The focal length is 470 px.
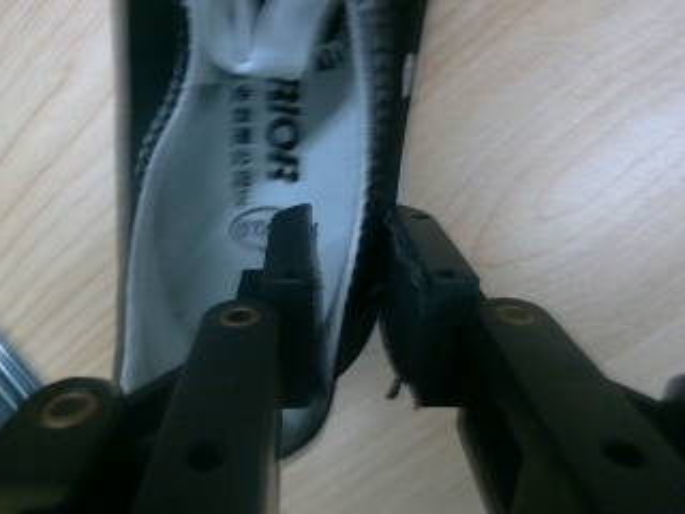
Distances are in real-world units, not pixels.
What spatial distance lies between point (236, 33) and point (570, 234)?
4.17 inches

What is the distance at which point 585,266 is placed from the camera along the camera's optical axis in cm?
13.8

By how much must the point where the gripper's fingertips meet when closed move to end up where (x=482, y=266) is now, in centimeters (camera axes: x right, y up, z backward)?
(3.9, 0.5, -2.8)

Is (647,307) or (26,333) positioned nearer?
(647,307)

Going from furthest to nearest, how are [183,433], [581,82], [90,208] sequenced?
[90,208]
[581,82]
[183,433]

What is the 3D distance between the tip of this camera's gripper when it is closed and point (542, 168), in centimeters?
6.6

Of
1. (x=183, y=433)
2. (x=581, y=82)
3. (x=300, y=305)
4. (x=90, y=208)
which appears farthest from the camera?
(x=90, y=208)

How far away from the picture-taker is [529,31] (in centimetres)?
12.9

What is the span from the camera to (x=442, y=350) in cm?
8.4

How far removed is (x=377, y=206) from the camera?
0.110 metres

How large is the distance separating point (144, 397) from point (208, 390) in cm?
1.3

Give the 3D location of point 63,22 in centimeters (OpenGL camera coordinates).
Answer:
(-9.0, 7.5, -14.3)

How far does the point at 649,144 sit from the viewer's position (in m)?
0.130

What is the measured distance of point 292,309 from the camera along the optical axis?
0.083m

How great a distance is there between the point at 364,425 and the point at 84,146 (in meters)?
0.132

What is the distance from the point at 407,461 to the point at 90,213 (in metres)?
0.136

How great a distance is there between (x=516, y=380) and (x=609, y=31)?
0.361 feet

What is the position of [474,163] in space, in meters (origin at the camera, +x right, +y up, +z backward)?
(0.038, 0.027, -0.137)

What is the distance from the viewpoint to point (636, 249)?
13.6cm

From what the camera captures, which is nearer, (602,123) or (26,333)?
(602,123)

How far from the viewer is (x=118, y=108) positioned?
0.146 metres

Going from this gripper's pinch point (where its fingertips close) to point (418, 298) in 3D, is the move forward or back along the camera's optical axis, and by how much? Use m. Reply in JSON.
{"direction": "back", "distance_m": 0.031}

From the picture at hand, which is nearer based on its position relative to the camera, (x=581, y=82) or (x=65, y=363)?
(x=581, y=82)

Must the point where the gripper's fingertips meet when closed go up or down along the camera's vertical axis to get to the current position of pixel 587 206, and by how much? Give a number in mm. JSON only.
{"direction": "up", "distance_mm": 22}

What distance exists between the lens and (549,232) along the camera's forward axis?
13.8 cm

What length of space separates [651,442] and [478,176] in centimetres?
9.5

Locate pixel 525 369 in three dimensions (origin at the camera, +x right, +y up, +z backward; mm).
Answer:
(25, -15, -65)
